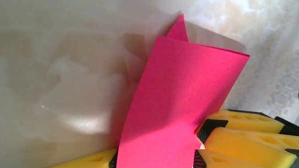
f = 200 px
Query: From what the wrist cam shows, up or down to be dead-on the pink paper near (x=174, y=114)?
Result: Up
